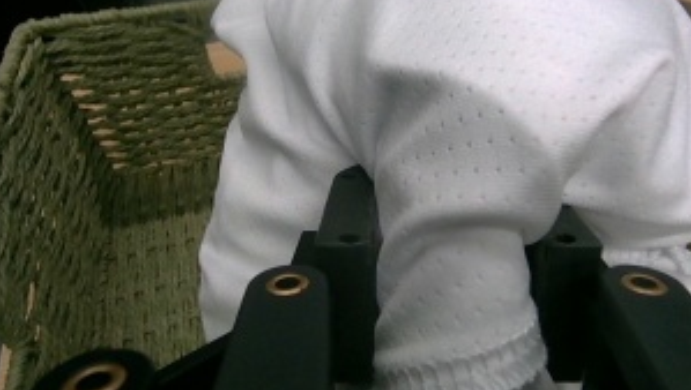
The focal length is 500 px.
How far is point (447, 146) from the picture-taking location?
78 mm

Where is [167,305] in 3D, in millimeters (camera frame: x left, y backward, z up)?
(98, -290, -62)

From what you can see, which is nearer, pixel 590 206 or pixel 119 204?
pixel 590 206

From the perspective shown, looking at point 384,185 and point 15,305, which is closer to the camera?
point 384,185

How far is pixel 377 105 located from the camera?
0.088 meters

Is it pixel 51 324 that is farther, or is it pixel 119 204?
pixel 119 204

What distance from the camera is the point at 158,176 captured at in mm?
345

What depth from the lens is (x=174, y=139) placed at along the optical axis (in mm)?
330

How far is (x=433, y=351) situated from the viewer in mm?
77

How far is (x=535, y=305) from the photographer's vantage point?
8.1 centimetres

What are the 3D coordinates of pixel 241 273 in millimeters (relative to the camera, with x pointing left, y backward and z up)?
(25, -124, -19)

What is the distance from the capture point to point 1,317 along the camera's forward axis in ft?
0.640

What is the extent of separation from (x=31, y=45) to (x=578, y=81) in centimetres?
26.3

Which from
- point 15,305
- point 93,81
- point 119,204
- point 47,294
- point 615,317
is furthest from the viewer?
point 119,204

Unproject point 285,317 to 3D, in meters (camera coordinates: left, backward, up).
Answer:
(0.007, -0.065, -0.016)

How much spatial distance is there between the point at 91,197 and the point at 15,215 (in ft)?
0.294

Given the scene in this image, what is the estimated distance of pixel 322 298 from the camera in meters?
0.069

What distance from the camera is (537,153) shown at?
7.3cm

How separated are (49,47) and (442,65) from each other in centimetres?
25.4

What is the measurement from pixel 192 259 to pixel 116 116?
9.6 centimetres

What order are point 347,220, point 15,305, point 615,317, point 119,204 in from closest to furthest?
point 615,317 → point 347,220 → point 15,305 → point 119,204

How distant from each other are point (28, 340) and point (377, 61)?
200 mm

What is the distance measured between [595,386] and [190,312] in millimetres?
247
